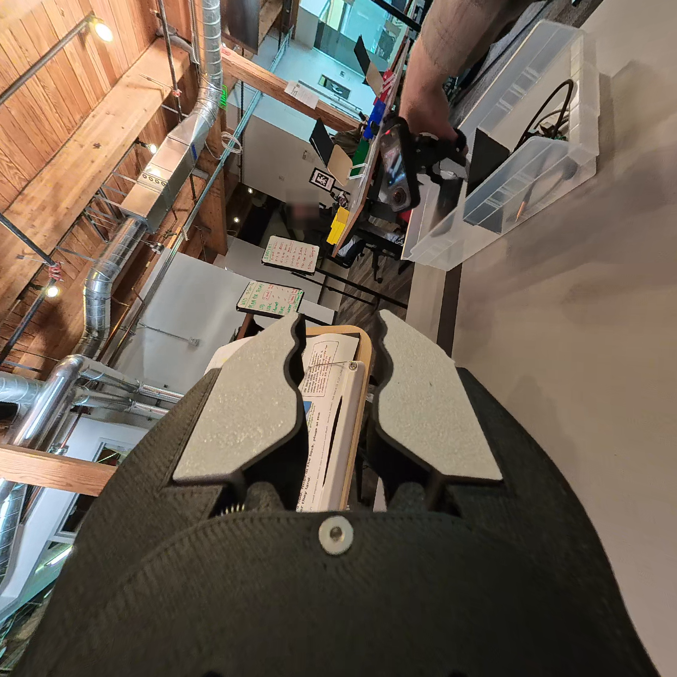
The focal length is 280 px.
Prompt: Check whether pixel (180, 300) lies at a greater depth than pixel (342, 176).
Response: yes

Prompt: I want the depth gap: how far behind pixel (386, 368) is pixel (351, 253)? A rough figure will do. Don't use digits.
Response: three hundred eight centimetres

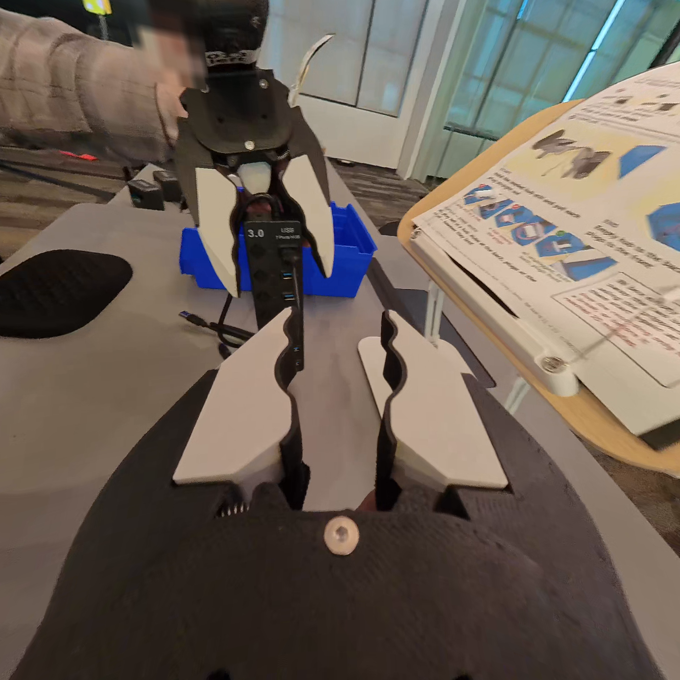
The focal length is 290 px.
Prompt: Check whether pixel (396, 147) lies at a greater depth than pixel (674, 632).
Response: yes

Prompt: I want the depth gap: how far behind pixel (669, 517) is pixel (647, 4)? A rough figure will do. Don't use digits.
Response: two hundred seventy-three centimetres

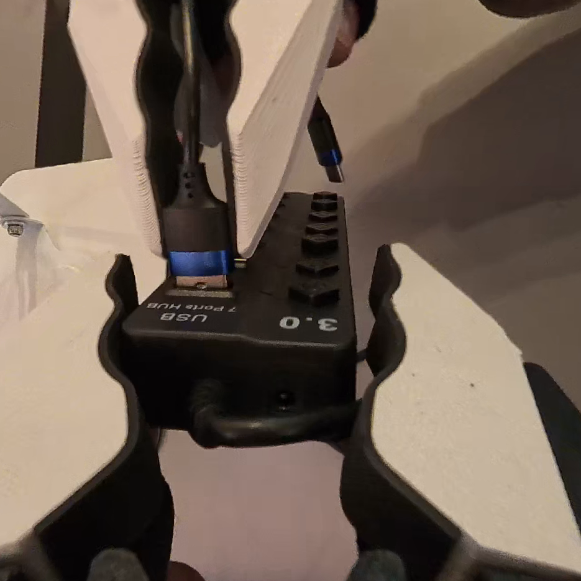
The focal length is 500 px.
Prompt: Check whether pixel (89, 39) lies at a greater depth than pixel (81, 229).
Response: no

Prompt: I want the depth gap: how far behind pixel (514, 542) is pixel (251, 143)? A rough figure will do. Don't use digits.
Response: four centimetres

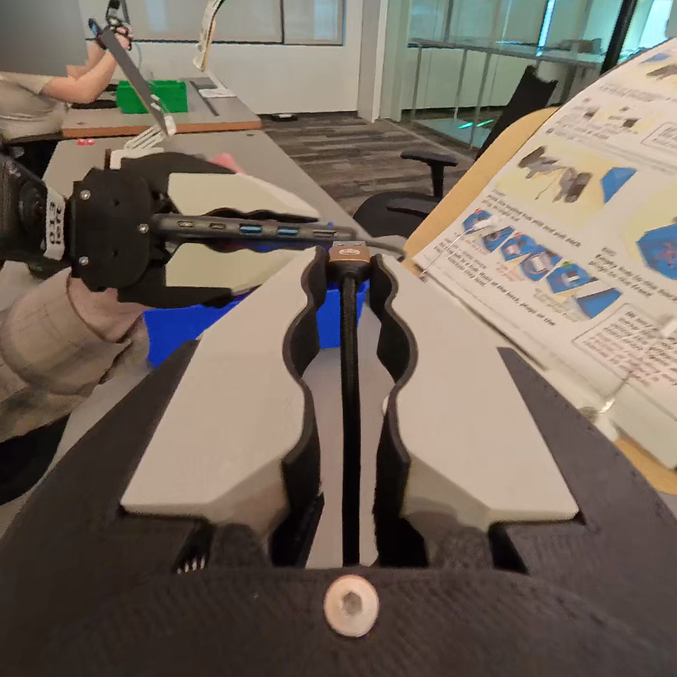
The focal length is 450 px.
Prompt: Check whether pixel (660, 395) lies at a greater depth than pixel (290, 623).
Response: yes

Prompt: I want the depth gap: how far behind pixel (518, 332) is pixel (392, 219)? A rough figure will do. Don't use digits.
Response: one hundred twenty-seven centimetres

